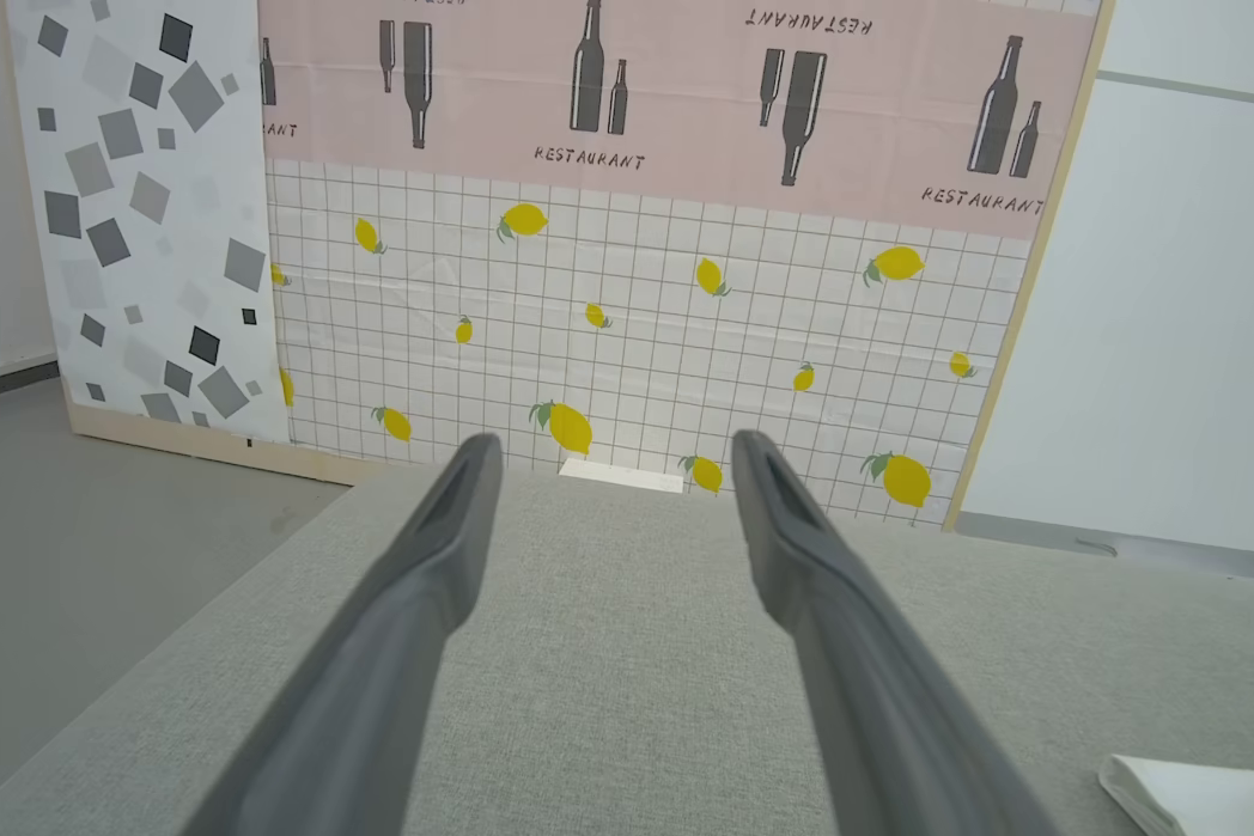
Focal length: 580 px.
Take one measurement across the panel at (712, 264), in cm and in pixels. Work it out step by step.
Physical size ≈ 123.9 cm
Edges: (278, 264), (1024, 264)
Size in pixels = 1024 - 278 = 746 px
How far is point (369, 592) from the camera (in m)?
0.074
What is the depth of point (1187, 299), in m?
0.992
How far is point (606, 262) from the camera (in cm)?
95.7
